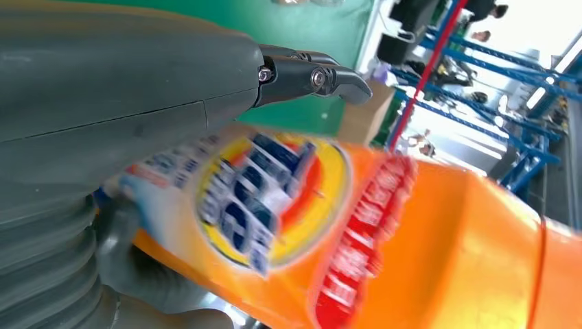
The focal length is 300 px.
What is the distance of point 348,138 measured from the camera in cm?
108.3
